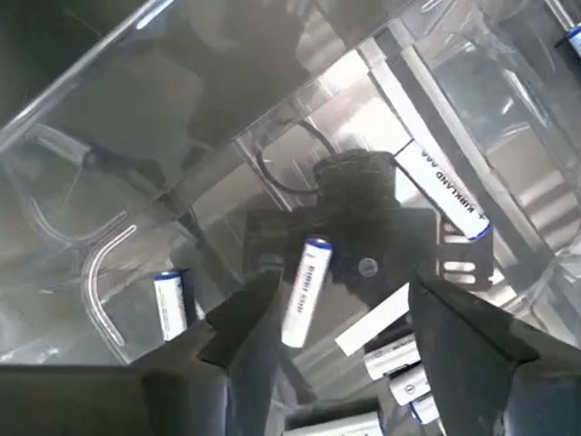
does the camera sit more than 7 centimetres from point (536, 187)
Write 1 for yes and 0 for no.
1
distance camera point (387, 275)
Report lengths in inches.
The depth is 6.2 inches.
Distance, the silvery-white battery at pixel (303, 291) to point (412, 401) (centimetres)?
Close to 6.1 centimetres.
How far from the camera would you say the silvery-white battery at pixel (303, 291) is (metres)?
0.162 metres.
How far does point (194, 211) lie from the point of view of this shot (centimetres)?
Depth: 16.9 centimetres.
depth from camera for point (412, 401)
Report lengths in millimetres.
I'd say 152 millimetres.
